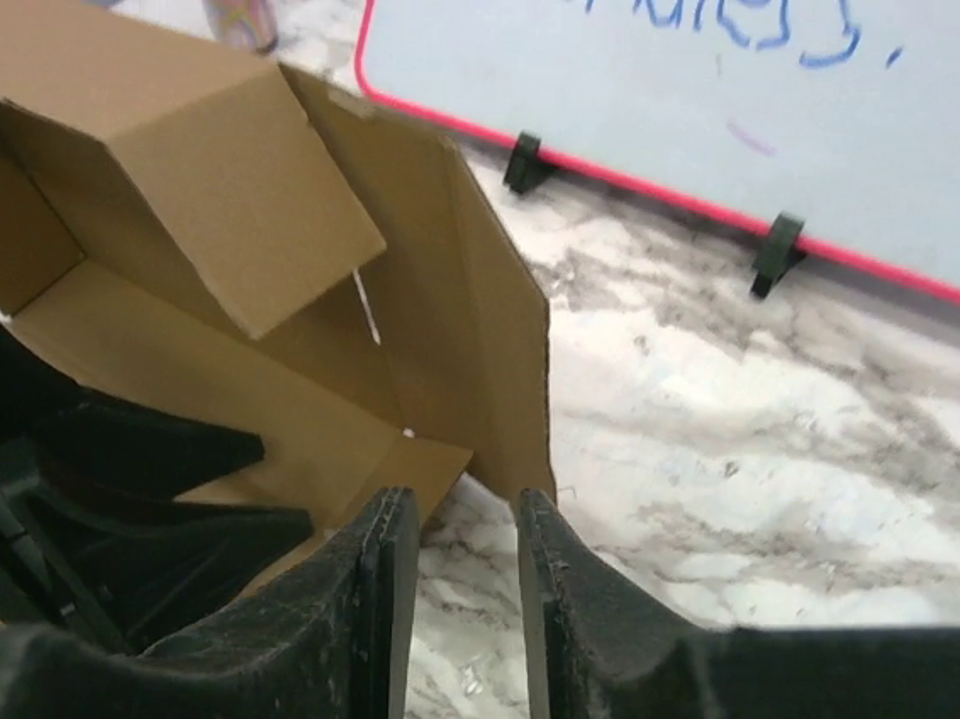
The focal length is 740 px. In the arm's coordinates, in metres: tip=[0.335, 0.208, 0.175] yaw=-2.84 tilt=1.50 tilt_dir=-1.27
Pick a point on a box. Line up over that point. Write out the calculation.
Box: pixel (155, 185)
Spot straight below the gripper: (521, 710)
Offset right in the image ≈ -0.074 m
Offset up in the image ≈ 0.079 m
Image right, in the arm's axes = (cos(yaw), sin(yaw)) = (cos(-2.84), sin(-2.84)) = (-0.955, -0.297)
Image up, in the arm's axes = (-sin(yaw), cos(yaw)) = (0.297, -0.955)
Move = offset right × image right + offset up × image up = -0.074 × (-0.955, -0.297) + 0.079 × (0.297, -0.955) = (0.094, -0.053) m
Goal = tip + move = (0.335, 0.208) + (0.094, -0.053) = (0.429, 0.155) m
Distance to move = √(0.094² + (-0.053)²) = 0.108 m
Lined up already (within 0.02 m)? 0.108 ≥ 0.02, so no
